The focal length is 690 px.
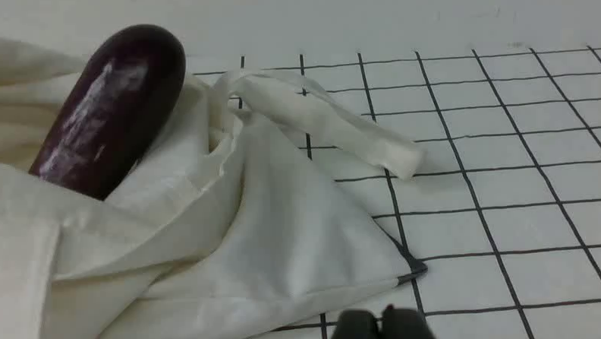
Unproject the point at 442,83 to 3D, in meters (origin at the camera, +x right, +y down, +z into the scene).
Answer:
(0.115, -0.069, 0.552)

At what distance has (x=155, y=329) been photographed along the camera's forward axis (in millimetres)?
314

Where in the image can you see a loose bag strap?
(327,119)

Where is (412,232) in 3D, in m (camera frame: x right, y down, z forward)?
(0.066, 0.037, 0.400)

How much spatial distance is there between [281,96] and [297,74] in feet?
0.174

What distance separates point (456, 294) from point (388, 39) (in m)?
0.303

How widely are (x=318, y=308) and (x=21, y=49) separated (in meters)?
0.207

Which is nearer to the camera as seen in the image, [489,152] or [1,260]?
[1,260]

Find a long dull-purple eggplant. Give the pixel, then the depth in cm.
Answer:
(107, 112), 34.8 cm

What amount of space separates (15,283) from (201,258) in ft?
0.264

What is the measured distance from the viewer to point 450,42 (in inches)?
23.86

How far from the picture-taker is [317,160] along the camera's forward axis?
1.518ft

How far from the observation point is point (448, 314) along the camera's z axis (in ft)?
1.144

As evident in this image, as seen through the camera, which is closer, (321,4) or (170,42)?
(170,42)

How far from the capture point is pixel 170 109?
1.218 ft

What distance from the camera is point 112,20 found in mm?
590

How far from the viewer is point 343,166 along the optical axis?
0.457m

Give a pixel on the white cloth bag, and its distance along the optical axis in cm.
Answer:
[175, 246], 30.8 cm

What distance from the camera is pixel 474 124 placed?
1.641 feet

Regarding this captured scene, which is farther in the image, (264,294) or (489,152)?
(489,152)
